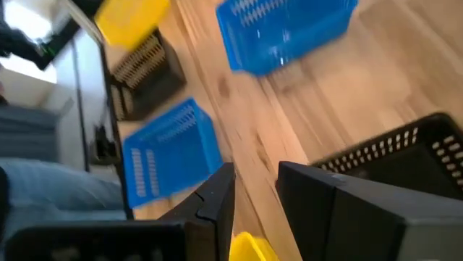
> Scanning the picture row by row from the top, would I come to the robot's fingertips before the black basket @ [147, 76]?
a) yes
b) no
b)
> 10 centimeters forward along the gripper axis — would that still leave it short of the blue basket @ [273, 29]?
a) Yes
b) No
a)
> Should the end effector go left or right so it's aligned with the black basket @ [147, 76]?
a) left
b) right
a)
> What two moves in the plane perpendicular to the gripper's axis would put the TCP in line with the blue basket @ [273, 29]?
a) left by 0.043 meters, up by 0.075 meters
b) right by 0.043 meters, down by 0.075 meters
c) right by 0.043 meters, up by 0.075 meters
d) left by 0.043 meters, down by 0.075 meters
c)
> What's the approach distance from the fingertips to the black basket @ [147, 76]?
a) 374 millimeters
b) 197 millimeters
a)
